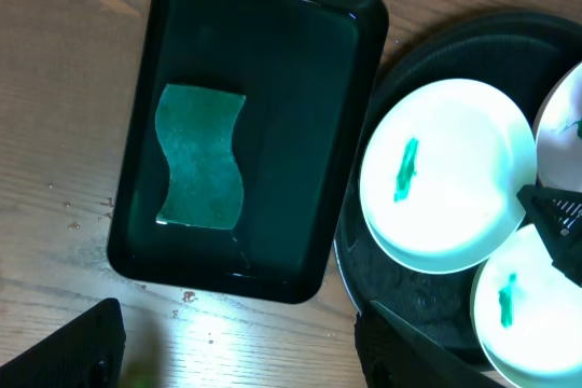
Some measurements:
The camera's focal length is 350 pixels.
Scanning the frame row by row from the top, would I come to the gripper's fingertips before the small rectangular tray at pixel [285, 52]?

No.

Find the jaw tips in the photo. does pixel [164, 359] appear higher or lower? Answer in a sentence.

In the photo, pixel [164, 359] appears lower than the jaw tips.

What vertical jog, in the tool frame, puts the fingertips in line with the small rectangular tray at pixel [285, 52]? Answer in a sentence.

In the end effector frame, the vertical misalignment between the approach axis and the small rectangular tray at pixel [285, 52] is 4.8 centimetres up.

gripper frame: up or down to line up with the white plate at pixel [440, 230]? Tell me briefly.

Move the gripper down.

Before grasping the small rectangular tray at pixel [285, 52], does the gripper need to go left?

No

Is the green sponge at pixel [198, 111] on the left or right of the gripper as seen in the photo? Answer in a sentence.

From the hand's current position, the green sponge at pixel [198, 111] is to the left.

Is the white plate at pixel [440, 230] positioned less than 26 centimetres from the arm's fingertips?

No

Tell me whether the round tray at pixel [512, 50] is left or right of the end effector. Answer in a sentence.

With the gripper as reference, the round tray at pixel [512, 50] sits to the right.

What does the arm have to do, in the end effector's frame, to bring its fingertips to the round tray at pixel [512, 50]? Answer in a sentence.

The gripper should go 26.7 centimetres right, 4.9 centimetres up and 29.9 centimetres forward.

